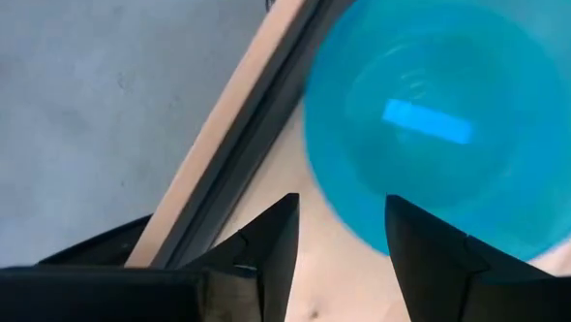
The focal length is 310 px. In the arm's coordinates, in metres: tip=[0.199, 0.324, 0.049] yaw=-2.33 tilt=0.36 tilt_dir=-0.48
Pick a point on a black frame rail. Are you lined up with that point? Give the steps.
Black frame rail: at (242, 141)
Where the gripper would land: (342, 190)
Gap right in the image ≈ -0.049 m
Gap up in the image ≈ 0.025 m
Image right, in the arm's axes = (cos(yaw), sin(yaw)) = (cos(-2.33), sin(-2.33)) = (-0.688, -0.725)
Image up, in the arm's axes = (-sin(yaw), cos(yaw)) = (0.725, -0.688)
Move = gap right * image right + gap up * image up = -0.049 * (-0.688, -0.725) + 0.025 * (0.725, -0.688) = (0.052, 0.018) m
Target = tip + move = (0.199, 0.324) + (0.052, 0.018) = (0.251, 0.342) m
Length of the move = sqrt(0.052^2 + 0.018^2) = 0.055 m
Lined up (within 0.02 m)? 0.055 >= 0.02, so no
